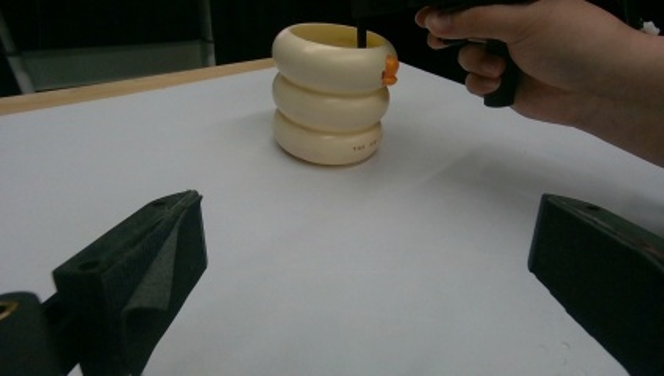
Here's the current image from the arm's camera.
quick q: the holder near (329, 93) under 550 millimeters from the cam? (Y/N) Y
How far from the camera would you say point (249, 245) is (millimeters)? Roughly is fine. 216 millimeters
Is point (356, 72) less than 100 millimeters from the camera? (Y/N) N
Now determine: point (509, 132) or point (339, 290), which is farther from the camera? Point (509, 132)
